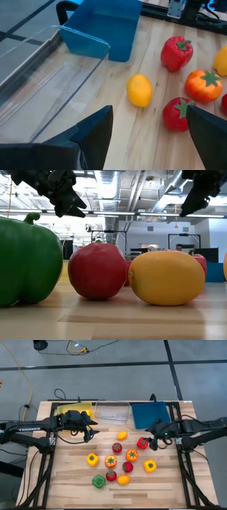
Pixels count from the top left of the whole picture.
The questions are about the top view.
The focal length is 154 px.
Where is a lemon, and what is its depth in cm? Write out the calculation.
Location: (139, 90)
Edge pixels: (139, 74), (139, 106)
Apparent size = 106 - 74 = 32 px
True size ≈ 7.2 cm
Distance from the camera = focal length × true size / apparent size = 154 × 7.2 / 32 = 34.6 cm
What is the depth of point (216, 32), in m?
0.57
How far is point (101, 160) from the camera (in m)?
0.08
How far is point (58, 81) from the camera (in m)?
0.36
